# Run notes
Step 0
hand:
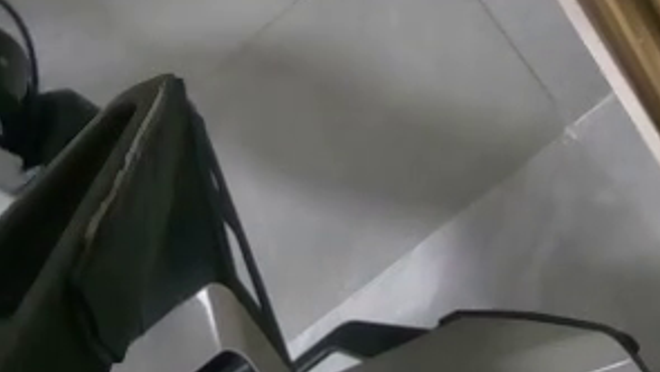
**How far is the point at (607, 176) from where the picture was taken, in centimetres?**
81.3 cm

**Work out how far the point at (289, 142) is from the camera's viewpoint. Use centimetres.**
82.2 cm

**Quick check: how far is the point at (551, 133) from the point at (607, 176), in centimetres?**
10.4 cm

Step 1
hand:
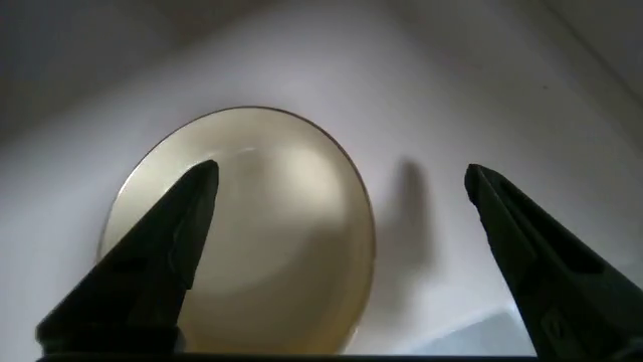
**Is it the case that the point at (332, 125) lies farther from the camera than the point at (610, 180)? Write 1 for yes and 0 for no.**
1

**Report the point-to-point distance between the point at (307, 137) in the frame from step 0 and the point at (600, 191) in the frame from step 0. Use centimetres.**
33.9 cm

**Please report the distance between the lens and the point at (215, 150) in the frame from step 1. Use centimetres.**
17.3 cm

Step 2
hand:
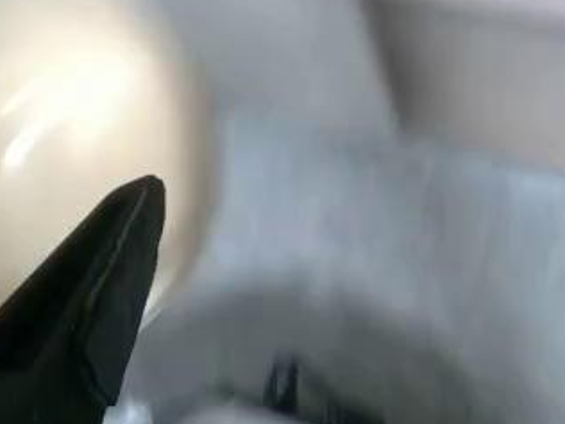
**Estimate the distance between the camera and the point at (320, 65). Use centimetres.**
50.0 cm

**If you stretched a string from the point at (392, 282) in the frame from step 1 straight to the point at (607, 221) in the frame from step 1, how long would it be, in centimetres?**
9.8 cm

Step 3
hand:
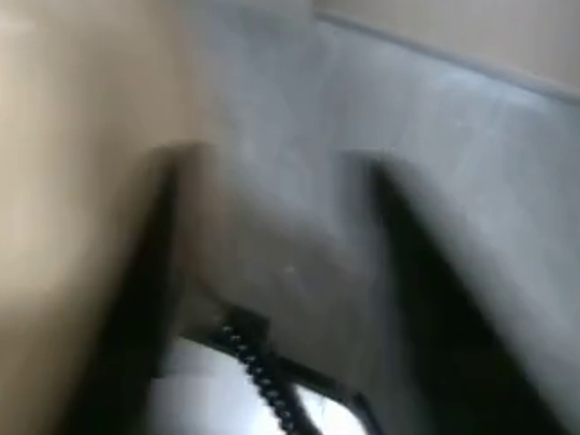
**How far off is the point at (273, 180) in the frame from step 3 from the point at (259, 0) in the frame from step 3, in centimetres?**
21.5 cm

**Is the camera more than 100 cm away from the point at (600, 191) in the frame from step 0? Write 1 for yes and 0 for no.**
0

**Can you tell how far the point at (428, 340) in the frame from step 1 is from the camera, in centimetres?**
14.9 cm

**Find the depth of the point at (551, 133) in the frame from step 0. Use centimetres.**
89.0 cm

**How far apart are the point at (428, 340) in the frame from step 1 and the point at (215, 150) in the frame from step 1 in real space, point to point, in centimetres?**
14.0 cm

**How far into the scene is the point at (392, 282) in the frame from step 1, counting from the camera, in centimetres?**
16.1 cm

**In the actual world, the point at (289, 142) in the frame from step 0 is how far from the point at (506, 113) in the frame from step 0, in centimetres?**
26.0 cm

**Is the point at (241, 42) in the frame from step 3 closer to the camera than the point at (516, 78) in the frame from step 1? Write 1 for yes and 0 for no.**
0

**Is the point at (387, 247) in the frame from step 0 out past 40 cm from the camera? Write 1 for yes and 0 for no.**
1

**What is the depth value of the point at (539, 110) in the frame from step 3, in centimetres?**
66.8 cm

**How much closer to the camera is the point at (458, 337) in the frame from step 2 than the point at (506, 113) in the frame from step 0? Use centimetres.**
15.7 cm

